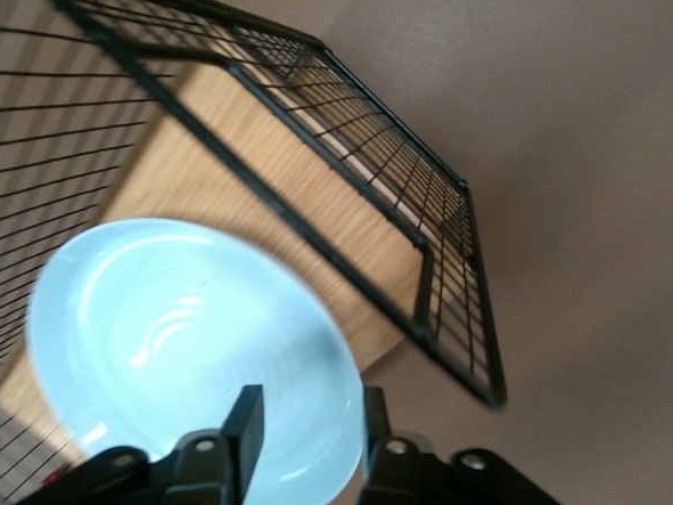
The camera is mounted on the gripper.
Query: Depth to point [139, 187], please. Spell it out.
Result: Twenty centimetres
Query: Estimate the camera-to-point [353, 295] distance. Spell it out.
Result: Nineteen centimetres
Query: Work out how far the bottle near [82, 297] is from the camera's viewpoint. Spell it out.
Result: Can't see any bottle
